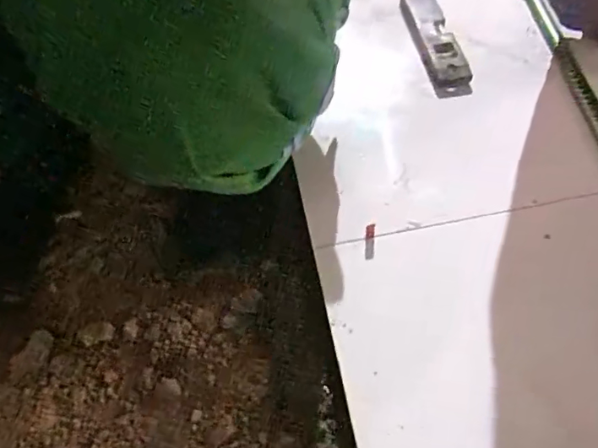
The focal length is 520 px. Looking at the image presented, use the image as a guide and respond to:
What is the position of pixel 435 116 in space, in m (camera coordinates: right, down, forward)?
(0.193, -0.151, 0.736)

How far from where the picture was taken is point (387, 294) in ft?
1.642

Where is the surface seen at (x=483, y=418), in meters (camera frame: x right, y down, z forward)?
(0.147, 0.155, 0.411)

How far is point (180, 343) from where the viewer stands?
531 millimetres

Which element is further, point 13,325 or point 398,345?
point 13,325

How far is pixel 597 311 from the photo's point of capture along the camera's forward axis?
1.599 feet

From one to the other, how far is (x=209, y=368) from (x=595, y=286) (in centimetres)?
38.3

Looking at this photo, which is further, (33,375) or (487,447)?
(33,375)

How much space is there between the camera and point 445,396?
426 millimetres

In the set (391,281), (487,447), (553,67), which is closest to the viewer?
(487,447)

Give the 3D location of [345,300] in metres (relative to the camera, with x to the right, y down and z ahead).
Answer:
(0.044, 0.072, 0.492)

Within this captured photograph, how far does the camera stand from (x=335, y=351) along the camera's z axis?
1.510ft

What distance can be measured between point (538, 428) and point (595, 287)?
0.477ft

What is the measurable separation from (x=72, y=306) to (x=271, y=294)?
0.694ft

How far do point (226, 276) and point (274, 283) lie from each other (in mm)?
55

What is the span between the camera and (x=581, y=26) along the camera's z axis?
0.705 metres

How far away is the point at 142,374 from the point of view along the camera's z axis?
0.518 metres

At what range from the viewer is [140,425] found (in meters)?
0.487

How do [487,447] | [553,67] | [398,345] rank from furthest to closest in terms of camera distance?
[553,67], [398,345], [487,447]

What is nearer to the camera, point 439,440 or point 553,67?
point 439,440

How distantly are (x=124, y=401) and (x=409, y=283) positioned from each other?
29.4 cm

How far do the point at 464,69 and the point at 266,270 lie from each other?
365 millimetres

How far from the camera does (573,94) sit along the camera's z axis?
64.6cm
